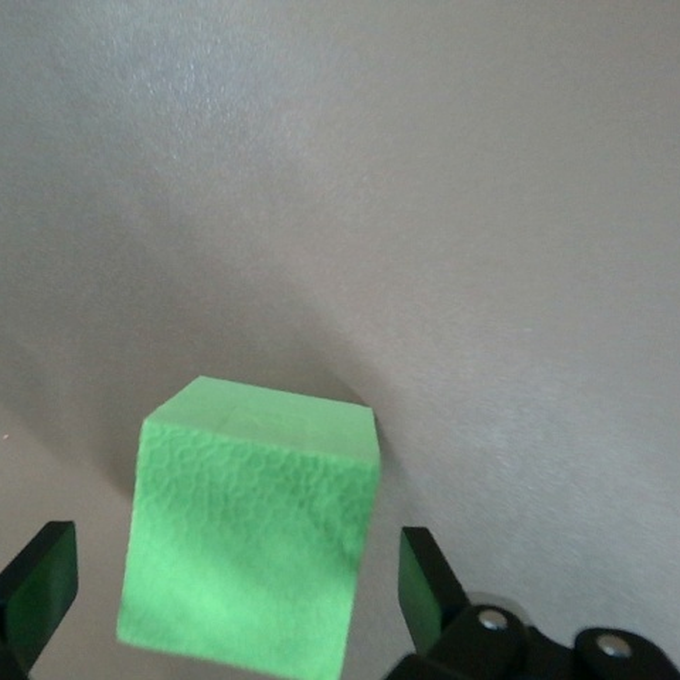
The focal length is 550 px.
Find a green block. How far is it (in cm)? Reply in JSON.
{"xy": [258, 478], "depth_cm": 13.3}
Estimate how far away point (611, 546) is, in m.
0.19
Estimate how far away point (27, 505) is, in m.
0.20
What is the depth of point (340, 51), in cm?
17.6
